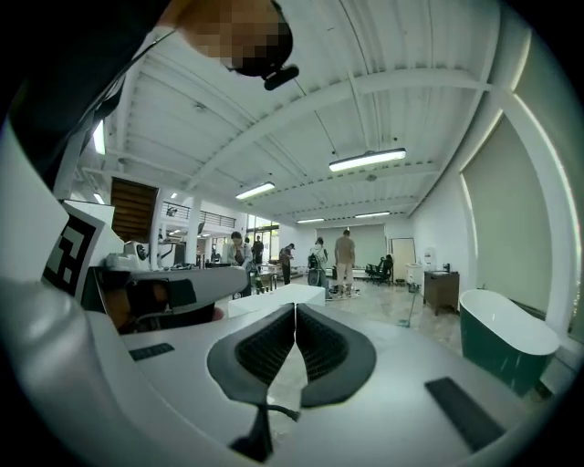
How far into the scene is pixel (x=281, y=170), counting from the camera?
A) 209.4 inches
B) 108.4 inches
B) 108.4 inches
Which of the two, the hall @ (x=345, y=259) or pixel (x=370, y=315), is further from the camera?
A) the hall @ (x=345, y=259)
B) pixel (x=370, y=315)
A) the hall @ (x=345, y=259)
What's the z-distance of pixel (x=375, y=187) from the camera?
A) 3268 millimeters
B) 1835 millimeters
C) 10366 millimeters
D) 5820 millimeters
A) 3268 millimeters
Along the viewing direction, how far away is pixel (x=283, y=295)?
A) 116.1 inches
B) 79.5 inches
B) 79.5 inches
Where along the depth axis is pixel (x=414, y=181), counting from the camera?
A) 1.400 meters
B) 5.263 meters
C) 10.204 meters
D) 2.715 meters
D) 2.715 meters
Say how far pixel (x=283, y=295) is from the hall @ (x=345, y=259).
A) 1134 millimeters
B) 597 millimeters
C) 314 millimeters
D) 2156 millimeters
D) 2156 millimeters
